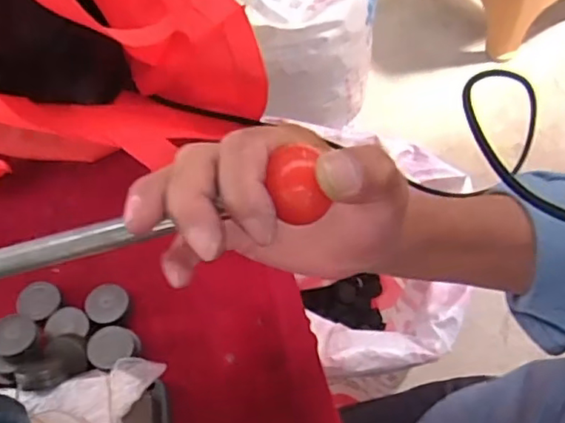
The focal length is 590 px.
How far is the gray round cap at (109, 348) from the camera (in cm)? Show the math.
Opposite edges: (86, 347), (139, 347)
True size ≈ 3.8 cm
Apparent size = 139 - 86 = 53 px
Depth = focal length · true size / apparent size = 590 · 3.8 / 53 = 42.3 cm
